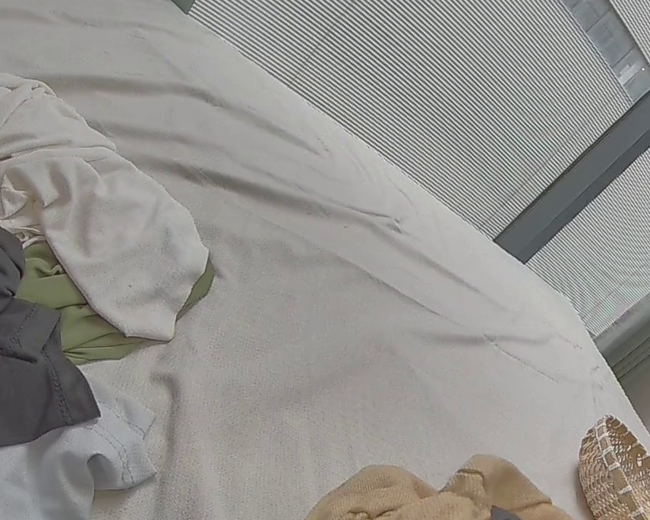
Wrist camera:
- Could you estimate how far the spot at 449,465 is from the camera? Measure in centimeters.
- 36.7 cm
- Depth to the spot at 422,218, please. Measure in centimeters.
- 93.2 cm
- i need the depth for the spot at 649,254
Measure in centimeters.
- 130.8 cm
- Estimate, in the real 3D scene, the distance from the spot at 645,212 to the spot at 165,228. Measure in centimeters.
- 164.1 cm
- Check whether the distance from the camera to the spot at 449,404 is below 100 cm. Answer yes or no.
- yes
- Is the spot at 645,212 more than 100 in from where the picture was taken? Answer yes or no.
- no
